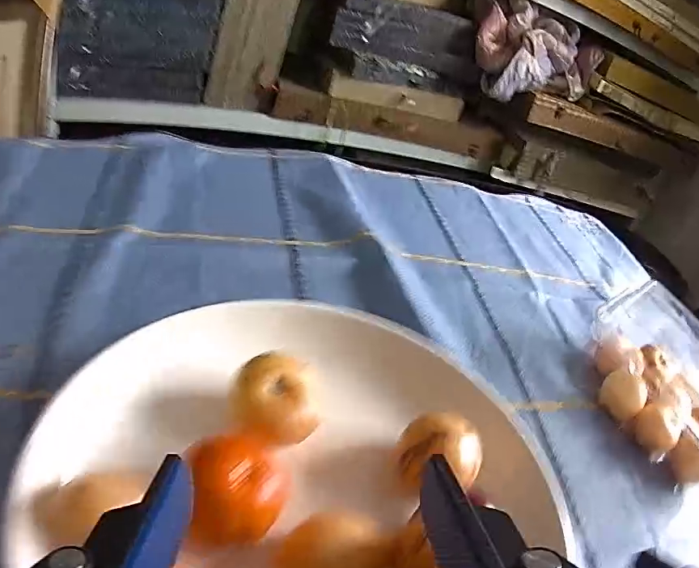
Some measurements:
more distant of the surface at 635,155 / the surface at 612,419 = surface at 635,155
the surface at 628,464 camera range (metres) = 0.312
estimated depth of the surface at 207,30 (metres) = 1.051
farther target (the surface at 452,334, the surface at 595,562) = surface at 452,334
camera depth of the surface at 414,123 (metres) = 1.262
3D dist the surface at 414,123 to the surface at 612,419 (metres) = 1.059
